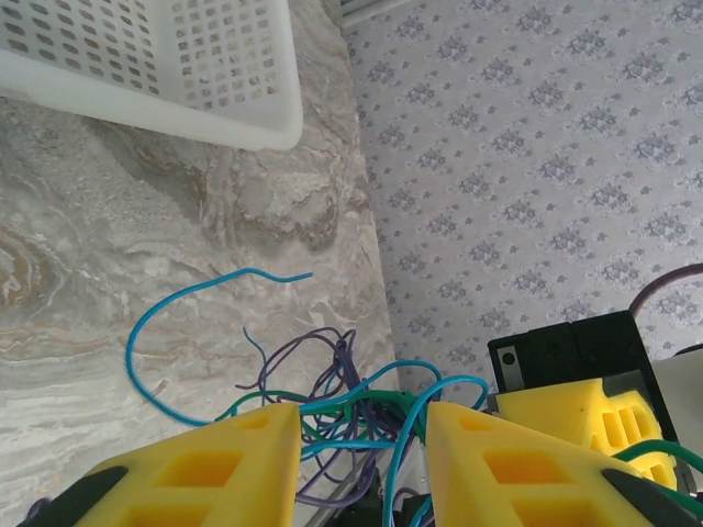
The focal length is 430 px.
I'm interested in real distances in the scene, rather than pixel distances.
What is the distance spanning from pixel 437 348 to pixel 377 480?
0.267 metres

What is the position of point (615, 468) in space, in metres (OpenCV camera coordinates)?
(0.039, 0.030, 0.063)

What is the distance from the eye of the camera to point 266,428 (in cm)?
7.7

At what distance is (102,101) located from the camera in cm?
18.6

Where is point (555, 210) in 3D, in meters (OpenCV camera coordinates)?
(0.313, -0.085, 0.677)

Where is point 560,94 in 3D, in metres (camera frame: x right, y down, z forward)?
(0.314, -0.261, 0.659)

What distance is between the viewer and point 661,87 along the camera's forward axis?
605mm

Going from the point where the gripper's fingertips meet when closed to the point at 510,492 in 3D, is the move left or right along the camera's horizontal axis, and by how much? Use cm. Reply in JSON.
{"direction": "right", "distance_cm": 2.0}

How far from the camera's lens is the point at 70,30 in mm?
279

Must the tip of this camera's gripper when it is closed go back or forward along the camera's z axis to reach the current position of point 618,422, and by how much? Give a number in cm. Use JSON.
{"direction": "forward", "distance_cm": 4.2}

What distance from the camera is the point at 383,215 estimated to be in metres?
0.795

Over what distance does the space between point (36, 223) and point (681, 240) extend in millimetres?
749

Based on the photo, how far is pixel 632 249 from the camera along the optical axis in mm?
640

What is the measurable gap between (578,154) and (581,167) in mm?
21

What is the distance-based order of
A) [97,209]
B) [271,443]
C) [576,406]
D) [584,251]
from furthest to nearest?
[584,251]
[97,209]
[576,406]
[271,443]

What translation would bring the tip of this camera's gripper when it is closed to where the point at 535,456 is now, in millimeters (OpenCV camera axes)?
(28, -4, -23)

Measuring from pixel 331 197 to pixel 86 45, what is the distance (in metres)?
0.347

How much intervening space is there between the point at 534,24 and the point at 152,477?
786 millimetres

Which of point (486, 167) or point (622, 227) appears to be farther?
point (486, 167)

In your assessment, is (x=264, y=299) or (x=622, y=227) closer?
(x=264, y=299)

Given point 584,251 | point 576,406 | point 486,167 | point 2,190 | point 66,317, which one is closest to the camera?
point 576,406

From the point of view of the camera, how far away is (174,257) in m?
0.340

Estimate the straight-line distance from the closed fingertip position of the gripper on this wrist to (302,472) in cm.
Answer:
41.1

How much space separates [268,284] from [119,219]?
0.171 metres

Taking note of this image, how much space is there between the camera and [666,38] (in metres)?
0.598

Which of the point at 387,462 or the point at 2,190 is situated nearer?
the point at 2,190

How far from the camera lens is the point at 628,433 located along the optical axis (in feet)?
0.453
